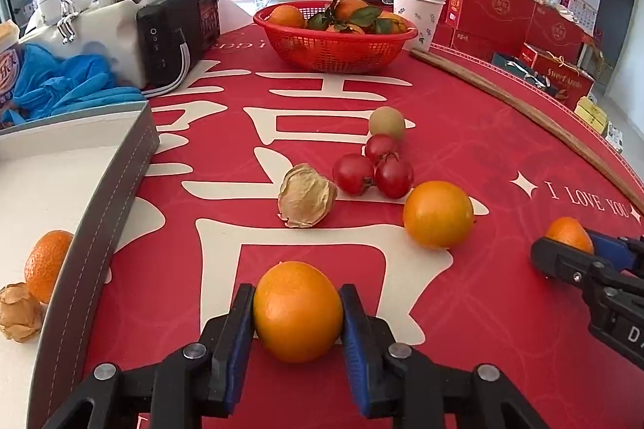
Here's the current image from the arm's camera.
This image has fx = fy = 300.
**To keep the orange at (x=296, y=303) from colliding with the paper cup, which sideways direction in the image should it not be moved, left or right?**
right

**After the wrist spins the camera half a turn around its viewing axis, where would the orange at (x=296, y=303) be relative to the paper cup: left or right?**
right

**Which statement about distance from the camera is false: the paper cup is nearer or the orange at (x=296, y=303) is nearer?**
the paper cup is nearer

